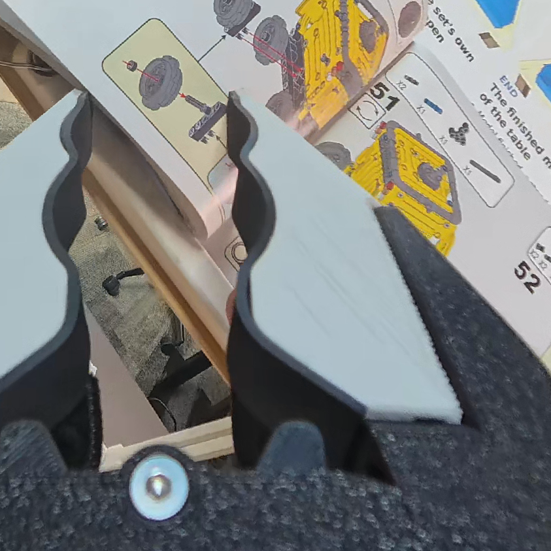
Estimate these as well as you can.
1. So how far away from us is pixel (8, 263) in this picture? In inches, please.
Around 3.0 inches.
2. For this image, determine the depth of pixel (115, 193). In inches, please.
Around 6.6 inches.
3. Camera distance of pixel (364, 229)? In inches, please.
Around 3.7 inches.
